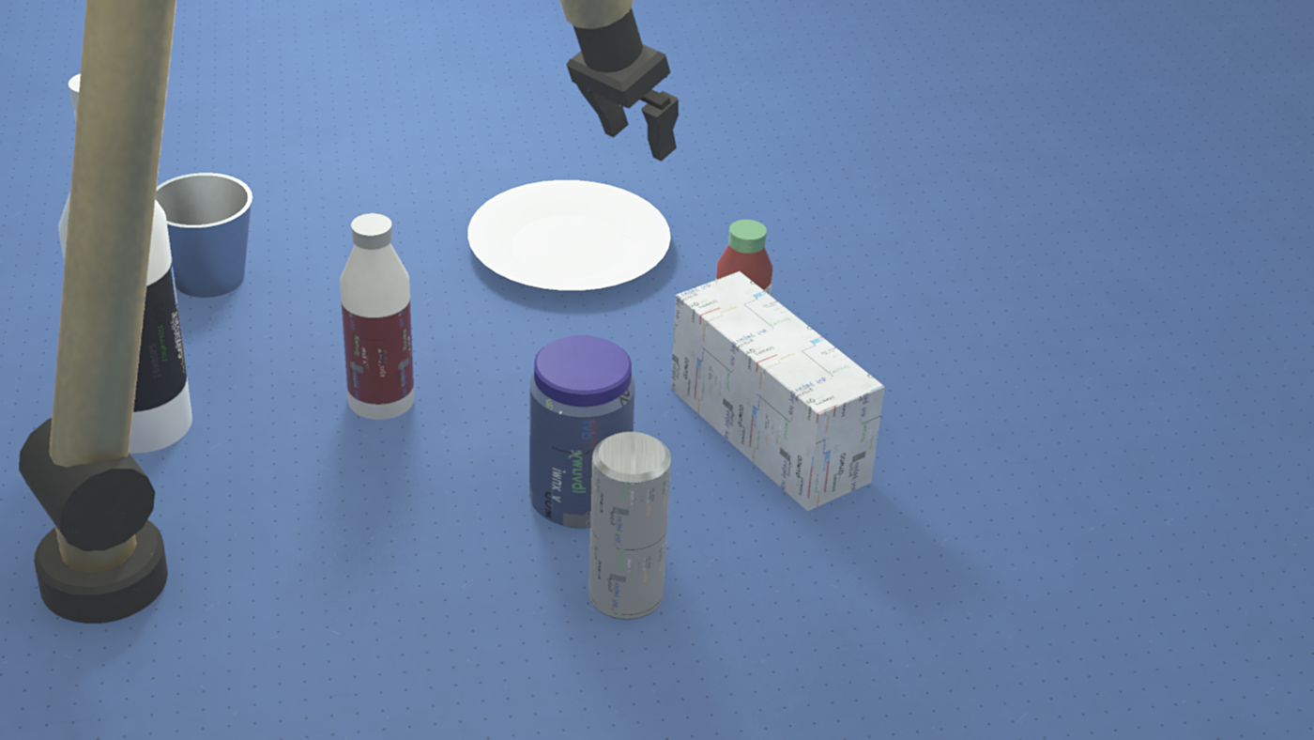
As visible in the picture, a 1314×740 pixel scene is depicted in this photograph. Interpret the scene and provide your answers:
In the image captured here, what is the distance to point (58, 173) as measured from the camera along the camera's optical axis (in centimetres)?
179.8

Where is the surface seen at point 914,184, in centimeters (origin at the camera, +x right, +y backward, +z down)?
(24.9, -184.7, -17.9)

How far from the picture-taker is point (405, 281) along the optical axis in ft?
4.82

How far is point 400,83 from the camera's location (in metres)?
1.97

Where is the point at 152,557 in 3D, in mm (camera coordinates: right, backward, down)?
(-352, -1333, 130)

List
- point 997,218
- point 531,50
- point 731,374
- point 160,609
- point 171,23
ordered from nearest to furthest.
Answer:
point 171,23 → point 160,609 → point 731,374 → point 997,218 → point 531,50

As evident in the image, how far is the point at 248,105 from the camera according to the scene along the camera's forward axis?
6.285 feet

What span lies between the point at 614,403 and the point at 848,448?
0.638 ft

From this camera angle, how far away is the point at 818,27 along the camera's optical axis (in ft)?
6.91

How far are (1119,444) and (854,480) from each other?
0.757 ft

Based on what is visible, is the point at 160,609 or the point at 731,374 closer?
the point at 160,609

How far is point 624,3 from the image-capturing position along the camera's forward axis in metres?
1.34

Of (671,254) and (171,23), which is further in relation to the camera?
(671,254)

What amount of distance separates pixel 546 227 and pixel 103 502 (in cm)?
58.9

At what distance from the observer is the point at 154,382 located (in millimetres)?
1444

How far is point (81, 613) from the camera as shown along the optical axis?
4.319 ft

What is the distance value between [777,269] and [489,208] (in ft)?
0.88
